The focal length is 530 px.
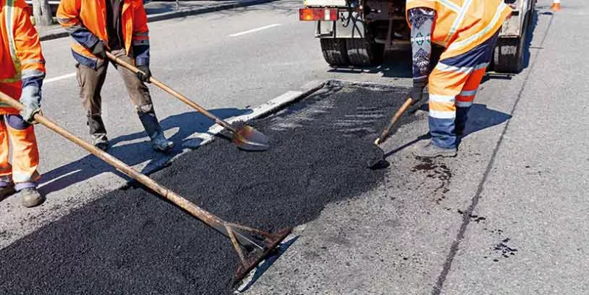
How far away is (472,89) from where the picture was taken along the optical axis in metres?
4.35

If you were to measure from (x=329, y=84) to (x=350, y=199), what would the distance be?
3.13 m

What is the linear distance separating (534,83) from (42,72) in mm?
5394

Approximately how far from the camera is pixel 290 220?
3.29 meters

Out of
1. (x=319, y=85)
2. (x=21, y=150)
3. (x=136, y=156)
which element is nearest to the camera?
(x=21, y=150)

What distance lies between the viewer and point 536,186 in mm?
3709

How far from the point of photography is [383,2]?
6305 mm

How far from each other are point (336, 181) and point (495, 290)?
4.66ft

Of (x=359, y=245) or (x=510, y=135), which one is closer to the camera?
(x=359, y=245)

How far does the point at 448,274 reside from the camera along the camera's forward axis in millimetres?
2746

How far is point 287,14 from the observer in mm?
14117

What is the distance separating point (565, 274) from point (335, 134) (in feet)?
7.64

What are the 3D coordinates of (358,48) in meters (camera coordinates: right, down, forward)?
(0.85, -1.31, 7.02)

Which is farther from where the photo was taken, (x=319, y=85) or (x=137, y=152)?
(x=319, y=85)

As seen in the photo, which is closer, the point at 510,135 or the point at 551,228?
the point at 551,228

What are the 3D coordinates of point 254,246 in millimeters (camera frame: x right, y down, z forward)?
(-218, 538, 2879)

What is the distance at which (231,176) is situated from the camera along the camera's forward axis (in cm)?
388

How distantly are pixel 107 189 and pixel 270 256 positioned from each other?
5.03 ft

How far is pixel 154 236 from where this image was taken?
3098 millimetres

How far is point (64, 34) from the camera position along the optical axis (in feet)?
35.0

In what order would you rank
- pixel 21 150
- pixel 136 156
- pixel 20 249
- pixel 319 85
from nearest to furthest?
pixel 20 249 < pixel 21 150 < pixel 136 156 < pixel 319 85

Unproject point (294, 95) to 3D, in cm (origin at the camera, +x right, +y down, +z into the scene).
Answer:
(0, -58, 591)

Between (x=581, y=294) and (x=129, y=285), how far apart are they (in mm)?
2212
